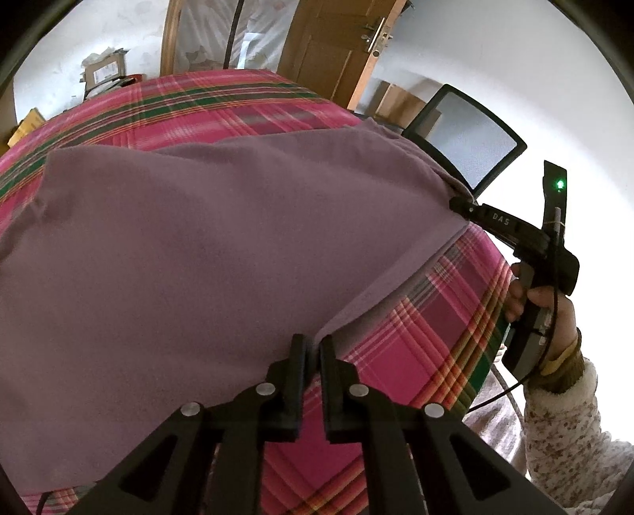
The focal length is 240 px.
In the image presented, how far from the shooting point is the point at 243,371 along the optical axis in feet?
0.356

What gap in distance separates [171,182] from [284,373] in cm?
12.4

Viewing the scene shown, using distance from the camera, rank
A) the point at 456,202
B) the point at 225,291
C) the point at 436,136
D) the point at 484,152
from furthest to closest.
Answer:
the point at 436,136 > the point at 484,152 > the point at 456,202 > the point at 225,291

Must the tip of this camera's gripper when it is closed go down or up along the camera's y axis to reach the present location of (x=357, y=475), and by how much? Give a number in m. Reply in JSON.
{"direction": "down", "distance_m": 0.074}

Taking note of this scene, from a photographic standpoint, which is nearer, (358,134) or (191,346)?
(191,346)

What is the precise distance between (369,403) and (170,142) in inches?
11.14

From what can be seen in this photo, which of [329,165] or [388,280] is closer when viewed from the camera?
[388,280]

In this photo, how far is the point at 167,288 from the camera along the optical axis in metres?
0.105

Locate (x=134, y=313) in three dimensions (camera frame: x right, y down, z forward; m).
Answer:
(-0.088, 0.017, 0.094)

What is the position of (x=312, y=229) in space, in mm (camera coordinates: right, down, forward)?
(-2, -33, 160)

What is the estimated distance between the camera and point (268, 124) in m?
0.261

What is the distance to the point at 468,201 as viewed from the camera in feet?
0.739

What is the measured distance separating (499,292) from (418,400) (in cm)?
17.9

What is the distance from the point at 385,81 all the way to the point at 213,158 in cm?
125.0

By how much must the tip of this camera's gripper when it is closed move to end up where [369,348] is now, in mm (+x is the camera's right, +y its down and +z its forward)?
(35, 8, 14)

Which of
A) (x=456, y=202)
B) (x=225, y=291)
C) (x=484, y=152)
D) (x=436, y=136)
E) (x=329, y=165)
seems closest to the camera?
(x=225, y=291)

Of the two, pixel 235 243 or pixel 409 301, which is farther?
pixel 409 301

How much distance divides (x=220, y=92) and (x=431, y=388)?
48.6cm

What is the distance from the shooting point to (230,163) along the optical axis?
0.156m

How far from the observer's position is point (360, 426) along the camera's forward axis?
62 millimetres

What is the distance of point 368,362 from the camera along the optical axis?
140mm

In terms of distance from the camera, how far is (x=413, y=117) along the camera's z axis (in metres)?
0.858

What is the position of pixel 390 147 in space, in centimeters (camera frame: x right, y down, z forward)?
(7.9, -13.8, 22.0)

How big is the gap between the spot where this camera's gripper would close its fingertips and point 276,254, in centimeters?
5.6

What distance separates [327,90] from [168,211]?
1.140 meters

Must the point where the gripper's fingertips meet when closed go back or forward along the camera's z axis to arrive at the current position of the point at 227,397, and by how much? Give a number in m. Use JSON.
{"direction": "back", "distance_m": 0.031}

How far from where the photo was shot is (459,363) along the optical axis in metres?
0.158
